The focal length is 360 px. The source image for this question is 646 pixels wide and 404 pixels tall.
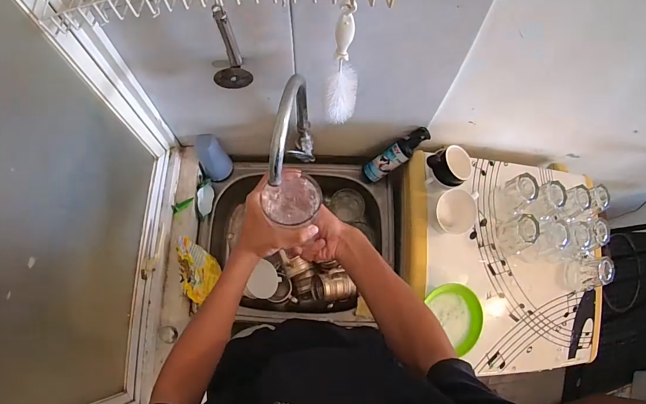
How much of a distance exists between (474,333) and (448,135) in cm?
44.0

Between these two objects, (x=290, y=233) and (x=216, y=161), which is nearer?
(x=290, y=233)

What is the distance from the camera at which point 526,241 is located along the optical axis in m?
0.683

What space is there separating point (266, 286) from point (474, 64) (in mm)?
656

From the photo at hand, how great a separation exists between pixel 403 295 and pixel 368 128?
40.6 centimetres

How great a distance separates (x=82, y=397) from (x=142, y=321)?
0.829 feet

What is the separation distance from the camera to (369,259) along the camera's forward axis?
55.6 centimetres

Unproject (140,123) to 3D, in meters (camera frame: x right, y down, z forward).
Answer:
(-0.361, -0.165, 0.647)

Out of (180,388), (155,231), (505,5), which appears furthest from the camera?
(155,231)

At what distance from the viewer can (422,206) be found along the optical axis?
2.601 feet

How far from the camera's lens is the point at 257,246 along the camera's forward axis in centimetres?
51.7

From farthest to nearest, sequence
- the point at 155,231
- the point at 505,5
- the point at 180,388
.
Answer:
the point at 155,231 → the point at 505,5 → the point at 180,388

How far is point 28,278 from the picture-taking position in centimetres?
37.0

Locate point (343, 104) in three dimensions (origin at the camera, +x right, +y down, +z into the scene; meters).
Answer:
(0.038, -0.155, 0.561)

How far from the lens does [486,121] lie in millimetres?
777

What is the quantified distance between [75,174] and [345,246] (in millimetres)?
467

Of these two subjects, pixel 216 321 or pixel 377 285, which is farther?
pixel 377 285

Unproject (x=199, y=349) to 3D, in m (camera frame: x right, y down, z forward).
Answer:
(-0.158, 0.198, 0.431)

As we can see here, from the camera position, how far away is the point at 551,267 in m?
0.779

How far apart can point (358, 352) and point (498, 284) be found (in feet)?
1.431

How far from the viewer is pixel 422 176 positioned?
804 millimetres

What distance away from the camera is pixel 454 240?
2.552 ft
